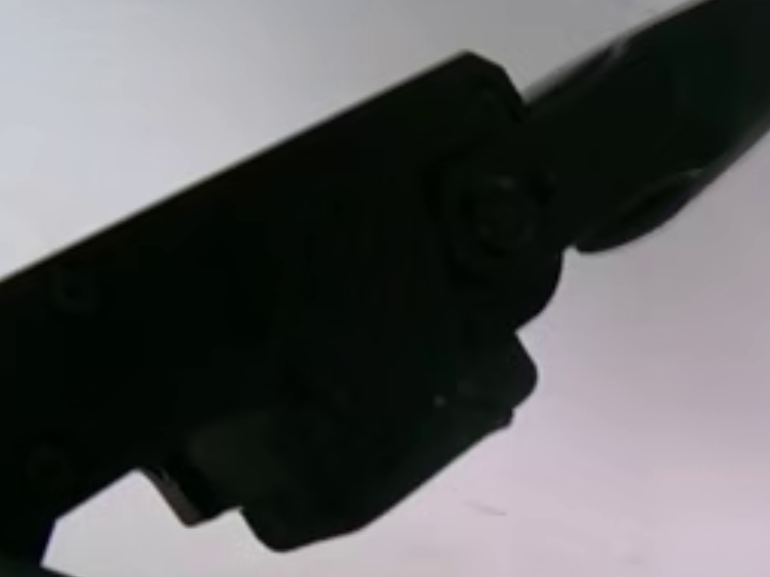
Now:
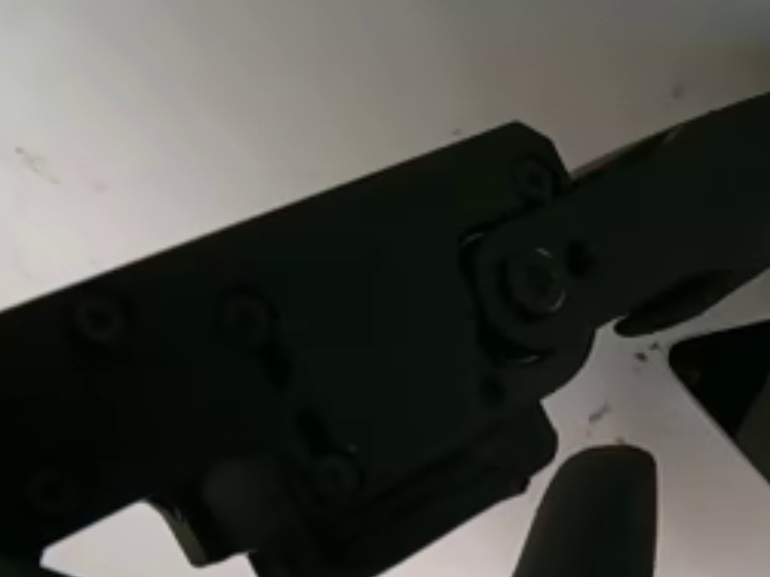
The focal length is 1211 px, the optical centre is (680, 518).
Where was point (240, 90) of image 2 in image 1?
out of view
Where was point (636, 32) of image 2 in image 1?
out of view
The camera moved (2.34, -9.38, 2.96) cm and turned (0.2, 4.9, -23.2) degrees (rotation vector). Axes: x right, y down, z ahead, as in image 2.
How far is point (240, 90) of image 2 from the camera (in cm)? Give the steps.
Match in image 1: out of view, so can't triangulate
Depth by eye ~ 18.0 cm
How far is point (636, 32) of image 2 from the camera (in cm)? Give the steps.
Match in image 1: out of view, so can't triangulate
Depth by eye ~ 14.9 cm
